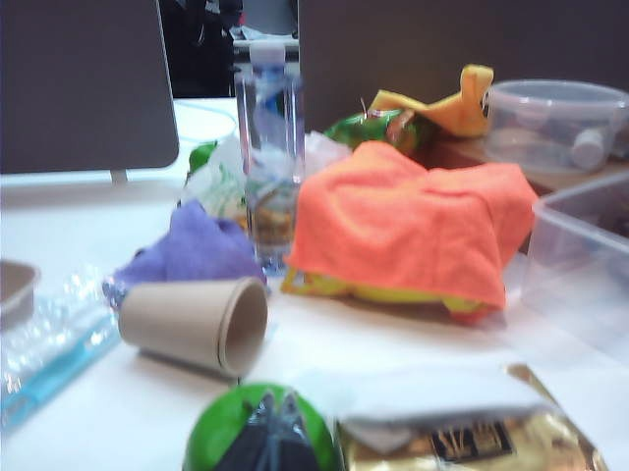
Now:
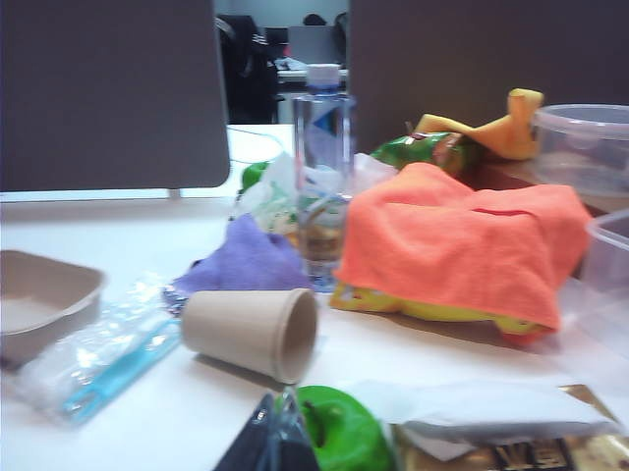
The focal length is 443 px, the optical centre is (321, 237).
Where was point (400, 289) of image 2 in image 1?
[351, 274]
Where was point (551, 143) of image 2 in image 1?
[503, 120]
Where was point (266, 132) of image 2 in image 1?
[220, 108]
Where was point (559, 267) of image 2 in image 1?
[505, 247]
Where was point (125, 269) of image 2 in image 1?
[65, 259]
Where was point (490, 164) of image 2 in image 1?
[443, 141]
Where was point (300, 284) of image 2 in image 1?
[249, 271]
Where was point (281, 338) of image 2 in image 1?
[225, 330]
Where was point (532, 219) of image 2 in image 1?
[479, 201]
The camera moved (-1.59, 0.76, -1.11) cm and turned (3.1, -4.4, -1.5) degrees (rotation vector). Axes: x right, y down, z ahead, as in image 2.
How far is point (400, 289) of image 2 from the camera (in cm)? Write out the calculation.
Match in image 1: (351, 274)
Lens distortion: small
Corrected for the turn = (351, 274) rotated by (-3.1, 4.4, 1.5) degrees = (384, 300)
Disparity in x = 384 - 400 = -16 px
Pixels from centre = 384 - 321 = 63 px
Depth = (focal length * move right - pixels from centre * move ahead) / disparity = (443 * (-1.59) - 63 * (-1.11)) / (-16) = (-704.37 - (-69.93)) / (-16) = -634.44 / (-16) = 39.7 cm
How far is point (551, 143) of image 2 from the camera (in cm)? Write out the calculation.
Match in image 1: (503, 120)
Lens distortion: small
Corrected for the turn = (503, 120) rotated by (-3.1, 4.4, 1.5) degrees = (544, 147)
Disparity in x = 544 - 551 = -7 px, too small to triangulate
Depth ≈ 51.0 cm
